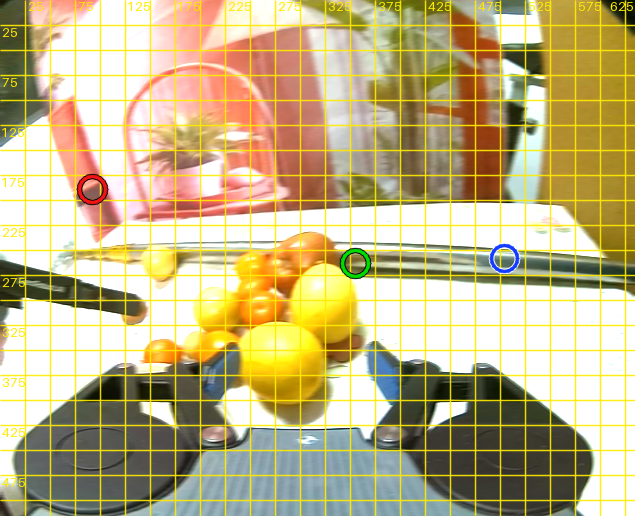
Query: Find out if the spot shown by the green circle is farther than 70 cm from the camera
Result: no
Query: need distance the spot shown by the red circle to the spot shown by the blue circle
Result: 102.1 cm
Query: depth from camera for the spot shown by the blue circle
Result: 24.4 cm
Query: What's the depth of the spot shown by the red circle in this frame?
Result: 72.8 cm
